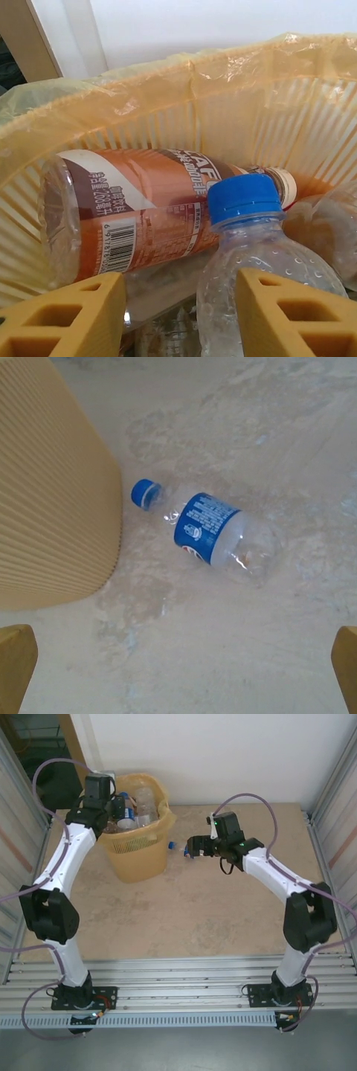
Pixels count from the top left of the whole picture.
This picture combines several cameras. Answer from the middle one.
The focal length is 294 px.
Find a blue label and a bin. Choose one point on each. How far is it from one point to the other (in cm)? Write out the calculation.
Blue label: pixel (217, 535), depth ~ 24.0 cm
Bin: pixel (27, 491), depth ~ 18.5 cm
Offset in the image plane ~ 13.0 cm
Depth offset = 24.0 - 18.5 = 5.5 cm
Straight-line distance = sqrt(offset in the image plane**2 + depth offset**2) = sqrt(13.0**2 + 5.5**2) = 14.1 cm
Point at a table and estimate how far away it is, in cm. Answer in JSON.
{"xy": [303, 446], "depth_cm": 31.6}
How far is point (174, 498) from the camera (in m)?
0.285
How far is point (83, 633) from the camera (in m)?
0.303
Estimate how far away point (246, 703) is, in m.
0.242
